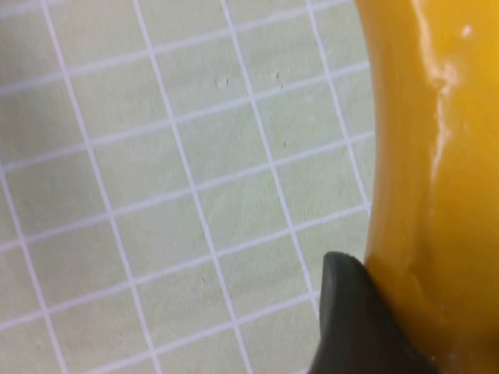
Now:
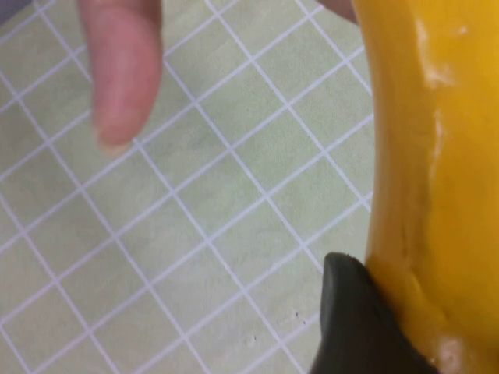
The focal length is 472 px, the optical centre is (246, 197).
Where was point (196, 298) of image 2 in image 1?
[178, 21]
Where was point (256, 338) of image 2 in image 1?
[227, 85]
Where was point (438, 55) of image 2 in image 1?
moved
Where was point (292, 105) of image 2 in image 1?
out of view
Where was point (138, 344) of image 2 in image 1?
[96, 43]
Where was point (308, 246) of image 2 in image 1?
[314, 15]
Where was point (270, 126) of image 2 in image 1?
out of view
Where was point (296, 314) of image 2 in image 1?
[277, 77]
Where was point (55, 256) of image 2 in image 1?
out of view
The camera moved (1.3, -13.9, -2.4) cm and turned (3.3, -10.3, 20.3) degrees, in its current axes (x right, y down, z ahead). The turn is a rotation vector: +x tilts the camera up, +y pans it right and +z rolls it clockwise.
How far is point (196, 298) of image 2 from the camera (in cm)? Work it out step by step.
In image 1: (178, 21)
Lens distortion: small
Without the rotation = (178, 21) rotated by (-3.3, 10.3, -20.3) degrees = (212, 72)
Parallax in y = 72 - 298 = -226 px
Pixels from centre = 72 - 197 = -125 px
Depth = (focal length * move down - pixels from centre * move ahead) / parallax = (472 * (-13.9) - (-125) * (-2.4)) / (-226) = (-6560.8 - 300) / (-226) = -6860.8 / (-226) = 30.4 cm
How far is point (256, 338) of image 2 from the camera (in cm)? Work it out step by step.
In image 1: (227, 85)
Lens distortion: small
Without the rotation = (227, 85) rotated by (-3.3, 10.3, -20.3) degrees = (277, 111)
Parallax in y = 111 - 338 = -227 px
Pixels from centre = 111 - 197 = -86 px
Depth = (focal length * move down - pixels from centre * move ahead) / parallax = (472 * (-13.9) - (-86) * (-2.4)) / (-227) = (-6560.8 - 206.4) / (-227) = -6767.2 / (-227) = 29.8 cm
